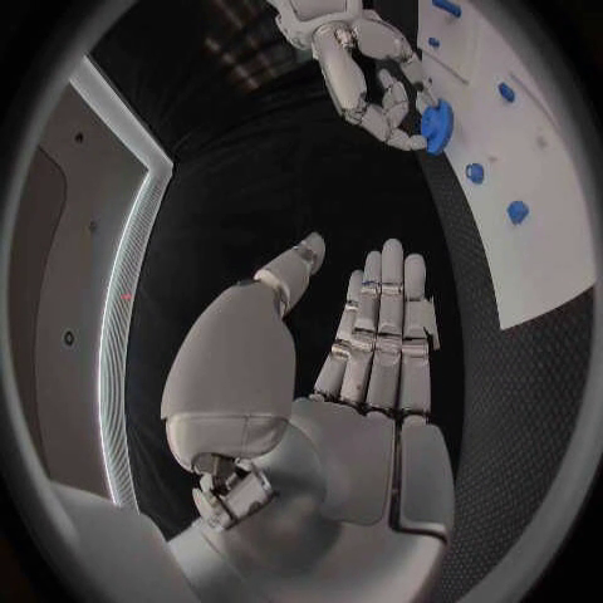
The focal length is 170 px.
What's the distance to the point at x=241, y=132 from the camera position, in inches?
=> about 40.6 in
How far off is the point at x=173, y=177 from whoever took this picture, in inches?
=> about 46.5 in
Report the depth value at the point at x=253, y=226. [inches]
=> about 28.2 in
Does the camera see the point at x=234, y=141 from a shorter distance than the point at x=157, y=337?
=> no
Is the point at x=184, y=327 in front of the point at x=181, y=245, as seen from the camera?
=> yes
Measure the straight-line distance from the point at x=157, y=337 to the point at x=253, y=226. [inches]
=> about 28.9 in
